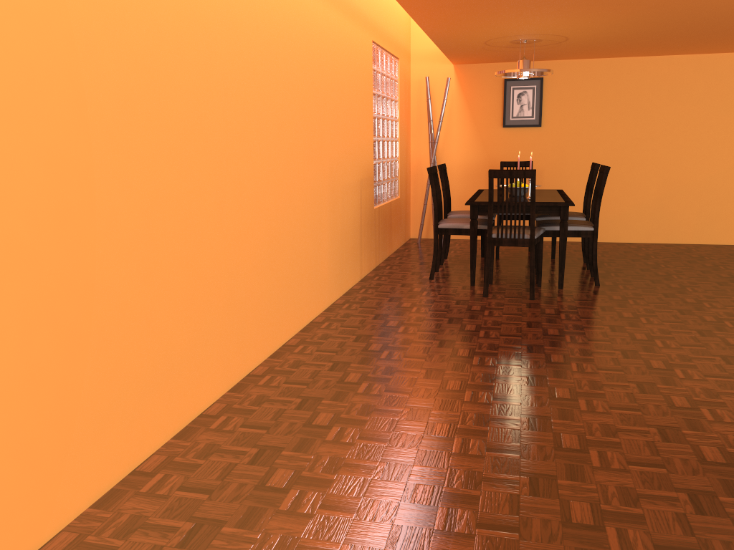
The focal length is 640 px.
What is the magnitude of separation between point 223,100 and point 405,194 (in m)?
3.94

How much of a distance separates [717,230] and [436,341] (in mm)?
4111

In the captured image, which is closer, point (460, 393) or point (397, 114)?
point (460, 393)

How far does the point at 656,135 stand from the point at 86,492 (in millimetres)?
5726

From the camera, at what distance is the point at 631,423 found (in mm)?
2190

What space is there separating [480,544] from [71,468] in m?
1.06

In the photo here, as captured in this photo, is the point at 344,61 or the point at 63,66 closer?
the point at 63,66

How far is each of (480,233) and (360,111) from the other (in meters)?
1.19

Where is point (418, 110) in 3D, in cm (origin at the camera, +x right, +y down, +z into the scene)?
(52, -164, 635)

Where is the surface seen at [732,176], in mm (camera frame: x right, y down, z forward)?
(3344, -901, 5808)

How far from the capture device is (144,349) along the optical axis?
1.96m

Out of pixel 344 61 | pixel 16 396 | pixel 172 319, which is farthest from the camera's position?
pixel 344 61

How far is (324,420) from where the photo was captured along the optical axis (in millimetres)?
2246

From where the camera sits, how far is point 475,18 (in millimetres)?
3947

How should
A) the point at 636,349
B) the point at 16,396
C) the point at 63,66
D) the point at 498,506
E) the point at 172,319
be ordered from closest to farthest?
the point at 16,396
the point at 63,66
the point at 498,506
the point at 172,319
the point at 636,349

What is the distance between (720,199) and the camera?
19.2 ft

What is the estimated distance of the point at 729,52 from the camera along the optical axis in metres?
5.61

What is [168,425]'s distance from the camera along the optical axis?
210cm

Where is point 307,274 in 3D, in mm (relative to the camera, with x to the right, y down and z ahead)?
(-320, -2, 3444)

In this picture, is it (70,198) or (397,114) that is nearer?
(70,198)

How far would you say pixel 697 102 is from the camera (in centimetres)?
576

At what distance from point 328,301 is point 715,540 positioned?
2.58 m

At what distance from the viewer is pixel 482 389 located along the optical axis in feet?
8.25
